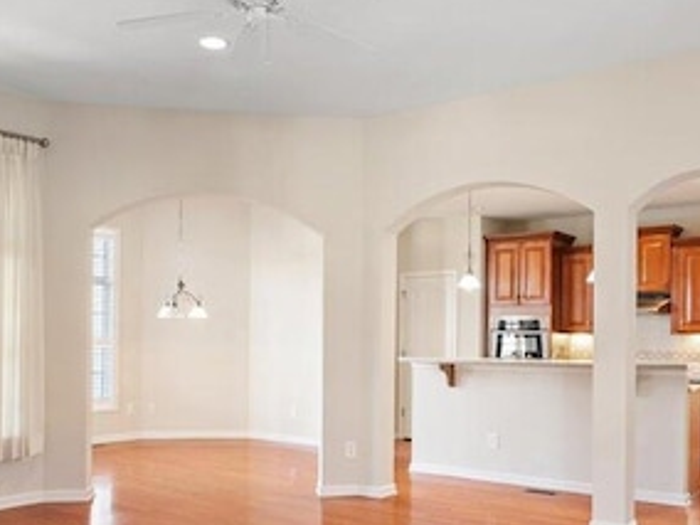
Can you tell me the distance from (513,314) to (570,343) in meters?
0.84

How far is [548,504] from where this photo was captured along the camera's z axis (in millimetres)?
6100

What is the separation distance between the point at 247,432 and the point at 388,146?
5289mm

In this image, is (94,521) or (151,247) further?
(151,247)

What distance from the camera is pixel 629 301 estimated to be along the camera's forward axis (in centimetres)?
529

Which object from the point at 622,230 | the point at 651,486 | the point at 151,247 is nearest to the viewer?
the point at 622,230

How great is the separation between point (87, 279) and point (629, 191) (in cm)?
416

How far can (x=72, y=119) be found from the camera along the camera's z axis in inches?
254

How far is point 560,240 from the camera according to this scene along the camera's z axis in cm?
1005

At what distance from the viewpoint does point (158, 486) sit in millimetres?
6860

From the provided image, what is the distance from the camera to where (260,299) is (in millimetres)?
10701

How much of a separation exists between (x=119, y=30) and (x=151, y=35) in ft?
0.62

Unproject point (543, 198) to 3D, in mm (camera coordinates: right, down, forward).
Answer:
(2233, -705, 9276)

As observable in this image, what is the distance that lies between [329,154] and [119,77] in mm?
1770

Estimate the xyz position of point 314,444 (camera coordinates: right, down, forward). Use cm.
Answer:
(-44, 227, 959)

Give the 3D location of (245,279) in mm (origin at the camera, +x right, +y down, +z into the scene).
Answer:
(-1425, 269, 10818)

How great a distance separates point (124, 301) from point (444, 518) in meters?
6.10

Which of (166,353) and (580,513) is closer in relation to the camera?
(580,513)

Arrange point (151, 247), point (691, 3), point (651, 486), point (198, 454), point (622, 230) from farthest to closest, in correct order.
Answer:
point (151, 247), point (198, 454), point (651, 486), point (622, 230), point (691, 3)

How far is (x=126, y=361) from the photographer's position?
33.6ft

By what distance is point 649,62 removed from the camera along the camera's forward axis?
5315 millimetres

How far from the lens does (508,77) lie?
575cm

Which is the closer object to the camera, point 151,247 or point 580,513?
point 580,513
